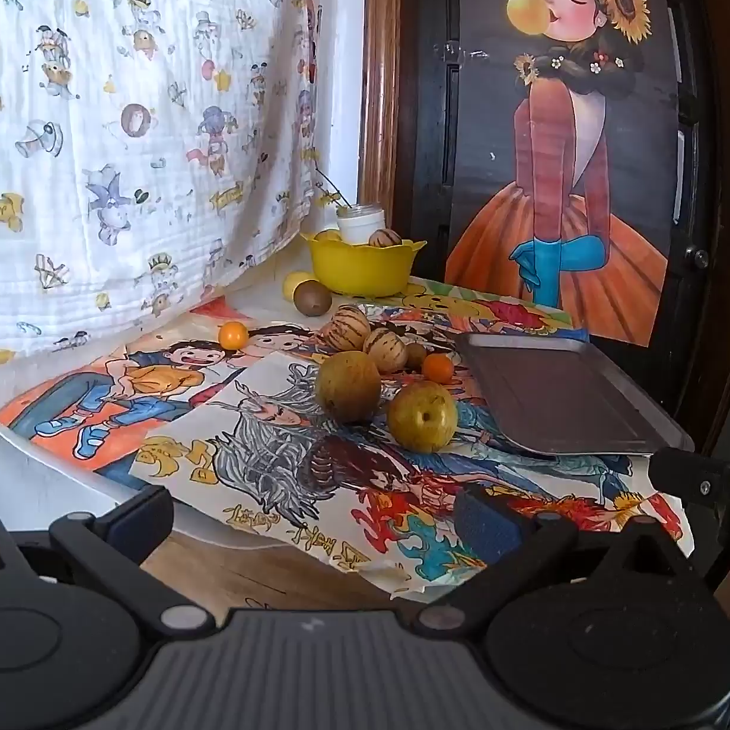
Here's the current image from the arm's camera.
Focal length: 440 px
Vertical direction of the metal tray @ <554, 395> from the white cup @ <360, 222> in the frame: down
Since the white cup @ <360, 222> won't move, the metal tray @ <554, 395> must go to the left in the image to meet it.
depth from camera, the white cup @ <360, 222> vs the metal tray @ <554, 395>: farther
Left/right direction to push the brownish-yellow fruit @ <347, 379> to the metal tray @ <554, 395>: right.
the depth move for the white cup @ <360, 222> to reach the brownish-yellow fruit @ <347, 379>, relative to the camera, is closer
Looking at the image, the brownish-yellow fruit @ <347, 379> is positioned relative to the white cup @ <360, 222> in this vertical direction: down.
